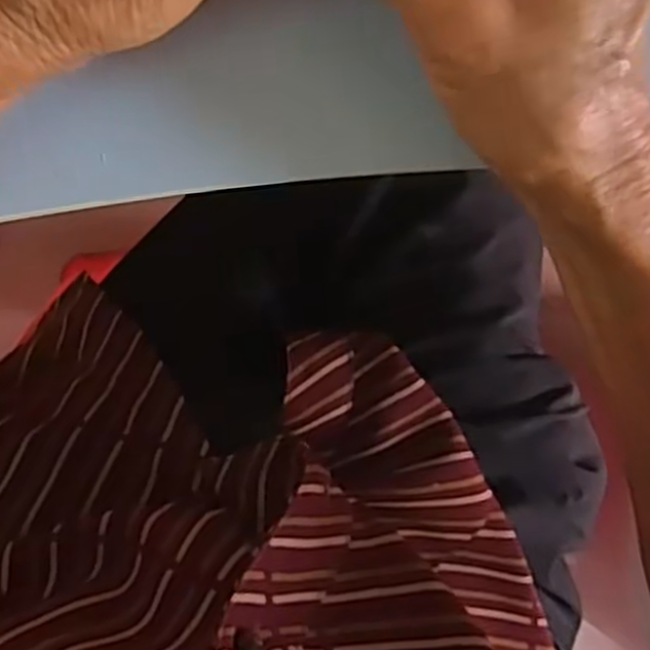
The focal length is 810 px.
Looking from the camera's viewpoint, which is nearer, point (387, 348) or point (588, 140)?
point (588, 140)

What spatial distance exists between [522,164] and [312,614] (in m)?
0.176

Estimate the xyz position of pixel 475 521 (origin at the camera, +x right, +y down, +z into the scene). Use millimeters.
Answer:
(66, 86, 395)

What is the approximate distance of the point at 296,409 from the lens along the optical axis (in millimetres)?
381

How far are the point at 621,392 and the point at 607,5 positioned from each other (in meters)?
0.121

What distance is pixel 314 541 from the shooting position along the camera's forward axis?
0.315m

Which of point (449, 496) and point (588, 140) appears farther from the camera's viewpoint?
point (449, 496)

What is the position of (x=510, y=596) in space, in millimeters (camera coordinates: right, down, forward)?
(82, 120, 403)

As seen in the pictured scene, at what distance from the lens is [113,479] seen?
358 millimetres

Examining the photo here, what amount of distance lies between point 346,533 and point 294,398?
74 mm

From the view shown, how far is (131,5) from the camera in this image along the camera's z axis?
188 millimetres

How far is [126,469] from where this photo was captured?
361 millimetres

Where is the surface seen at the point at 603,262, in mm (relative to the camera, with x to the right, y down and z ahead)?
(77, -19, 237)

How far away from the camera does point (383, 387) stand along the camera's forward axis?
392mm

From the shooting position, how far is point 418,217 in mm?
399

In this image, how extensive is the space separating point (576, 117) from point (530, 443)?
0.785ft

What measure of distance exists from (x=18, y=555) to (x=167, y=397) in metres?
0.091

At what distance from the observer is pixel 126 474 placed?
360mm

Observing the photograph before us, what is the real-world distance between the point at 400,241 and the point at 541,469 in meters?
0.128

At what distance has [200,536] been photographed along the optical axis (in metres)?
0.312
